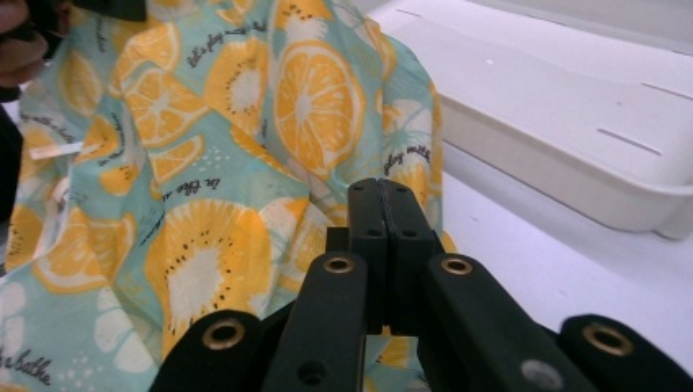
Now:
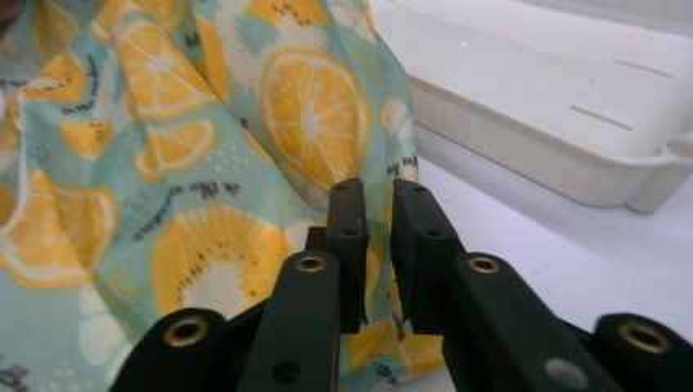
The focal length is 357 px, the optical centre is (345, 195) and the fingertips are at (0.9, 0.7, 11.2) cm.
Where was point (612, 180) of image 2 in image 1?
[641, 206]
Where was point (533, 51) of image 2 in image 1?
[559, 71]
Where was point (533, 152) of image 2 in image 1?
[563, 176]
